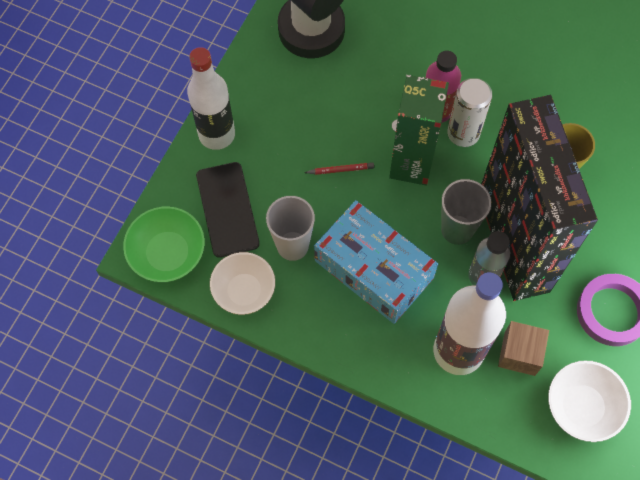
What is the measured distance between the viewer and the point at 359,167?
1.578m

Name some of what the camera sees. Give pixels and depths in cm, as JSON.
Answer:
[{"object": "box", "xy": [375, 261], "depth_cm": 145.7}]

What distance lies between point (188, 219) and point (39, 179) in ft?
2.959

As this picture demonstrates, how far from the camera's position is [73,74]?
2404mm

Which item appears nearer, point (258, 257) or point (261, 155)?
point (258, 257)

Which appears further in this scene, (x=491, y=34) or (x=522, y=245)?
(x=491, y=34)

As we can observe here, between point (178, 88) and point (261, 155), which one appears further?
point (178, 88)

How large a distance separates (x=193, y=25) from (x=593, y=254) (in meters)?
1.304

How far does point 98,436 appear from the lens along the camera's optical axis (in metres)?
2.081

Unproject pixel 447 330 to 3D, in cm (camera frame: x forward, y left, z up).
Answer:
(132.9, -17.1, -12.2)

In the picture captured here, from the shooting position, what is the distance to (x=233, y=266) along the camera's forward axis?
1.511 meters

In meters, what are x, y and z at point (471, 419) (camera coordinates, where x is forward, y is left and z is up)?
(1.438, -0.220, -0.261)

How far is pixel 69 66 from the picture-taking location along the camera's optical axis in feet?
7.915

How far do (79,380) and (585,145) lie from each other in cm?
118.7

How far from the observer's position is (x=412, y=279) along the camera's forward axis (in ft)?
4.745

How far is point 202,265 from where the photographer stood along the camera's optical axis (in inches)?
60.15

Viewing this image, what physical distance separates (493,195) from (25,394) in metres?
1.162

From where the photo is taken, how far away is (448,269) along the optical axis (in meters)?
1.523
